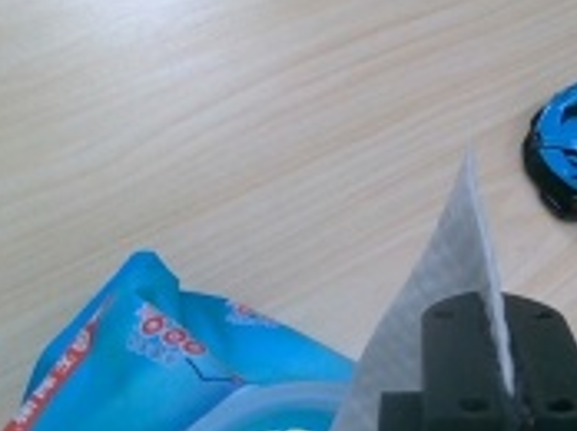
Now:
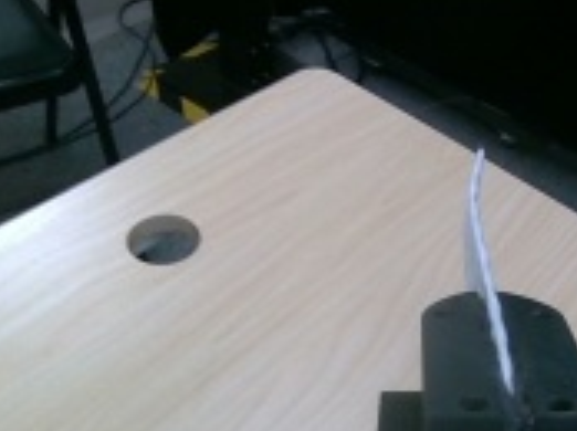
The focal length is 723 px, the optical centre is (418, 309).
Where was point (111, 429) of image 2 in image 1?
out of view
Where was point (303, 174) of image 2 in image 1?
out of view
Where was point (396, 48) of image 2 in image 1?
out of view
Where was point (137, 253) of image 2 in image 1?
out of view
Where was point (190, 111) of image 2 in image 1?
out of view
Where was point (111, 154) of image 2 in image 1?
out of view
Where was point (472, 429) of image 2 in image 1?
on the gripper
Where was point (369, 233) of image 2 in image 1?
out of view
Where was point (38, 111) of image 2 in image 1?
out of view
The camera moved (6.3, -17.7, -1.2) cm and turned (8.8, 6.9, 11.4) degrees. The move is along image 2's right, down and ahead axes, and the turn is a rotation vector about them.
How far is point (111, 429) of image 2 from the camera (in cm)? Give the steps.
Match in image 1: out of view, so can't triangulate
Depth by eye ≈ 40.6 cm
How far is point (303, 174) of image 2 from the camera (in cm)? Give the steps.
Match in image 1: out of view, so can't triangulate
Depth by eye ≈ 56.7 cm
